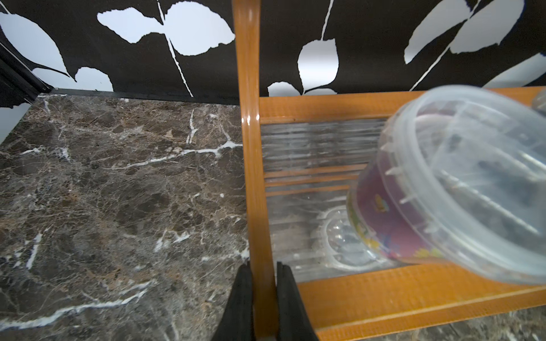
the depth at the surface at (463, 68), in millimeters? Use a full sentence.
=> The distance from the camera to the surface at (463, 68) is 332 millimeters.
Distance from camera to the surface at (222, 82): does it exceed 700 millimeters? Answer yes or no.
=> no
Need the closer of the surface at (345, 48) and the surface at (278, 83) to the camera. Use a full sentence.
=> In the depth comparison of the surface at (345, 48) and the surface at (278, 83), the closer one is the surface at (345, 48).
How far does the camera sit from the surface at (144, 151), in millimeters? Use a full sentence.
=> From the lens, the surface at (144, 151) is about 310 millimeters away.
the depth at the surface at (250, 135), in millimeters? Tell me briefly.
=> The surface at (250, 135) is at a depth of 104 millimeters.
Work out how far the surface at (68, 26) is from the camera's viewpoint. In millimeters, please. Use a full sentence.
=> The distance between the camera and the surface at (68, 26) comes out to 294 millimeters.
